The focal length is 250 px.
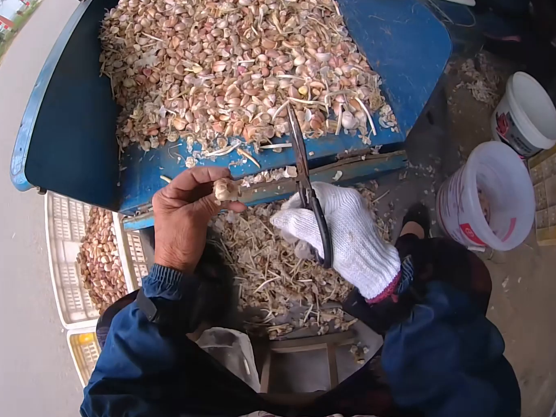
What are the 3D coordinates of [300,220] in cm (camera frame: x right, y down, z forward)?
(2.2, 1.1, 24.5)

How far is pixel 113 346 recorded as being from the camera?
222mm

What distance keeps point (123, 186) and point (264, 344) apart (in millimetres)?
590

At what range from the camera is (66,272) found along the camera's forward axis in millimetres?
601

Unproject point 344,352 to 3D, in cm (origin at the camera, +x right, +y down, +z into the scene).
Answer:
(22.8, 45.0, 68.2)

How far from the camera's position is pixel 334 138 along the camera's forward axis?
0.428 metres

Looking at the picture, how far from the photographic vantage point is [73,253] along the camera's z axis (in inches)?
26.30

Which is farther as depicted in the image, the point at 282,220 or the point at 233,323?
the point at 233,323

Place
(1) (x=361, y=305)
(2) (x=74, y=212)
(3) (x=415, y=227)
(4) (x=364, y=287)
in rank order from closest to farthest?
1. (4) (x=364, y=287)
2. (1) (x=361, y=305)
3. (3) (x=415, y=227)
4. (2) (x=74, y=212)

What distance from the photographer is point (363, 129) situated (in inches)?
16.71

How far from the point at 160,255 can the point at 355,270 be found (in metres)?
0.198

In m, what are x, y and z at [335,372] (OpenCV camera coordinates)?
(0.177, 0.447, 0.570)

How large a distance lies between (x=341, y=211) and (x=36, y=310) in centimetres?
162.5

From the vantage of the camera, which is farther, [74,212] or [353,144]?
[74,212]

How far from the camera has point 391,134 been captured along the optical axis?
1.365 ft

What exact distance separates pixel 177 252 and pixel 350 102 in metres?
0.393

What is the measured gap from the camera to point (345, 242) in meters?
0.226

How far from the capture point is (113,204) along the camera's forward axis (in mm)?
466

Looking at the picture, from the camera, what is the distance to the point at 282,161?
43.7 cm

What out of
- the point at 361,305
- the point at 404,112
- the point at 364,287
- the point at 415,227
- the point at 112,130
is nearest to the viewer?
the point at 364,287

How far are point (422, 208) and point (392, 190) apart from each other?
123mm

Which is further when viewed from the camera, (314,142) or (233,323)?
(233,323)

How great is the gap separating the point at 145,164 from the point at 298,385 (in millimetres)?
826
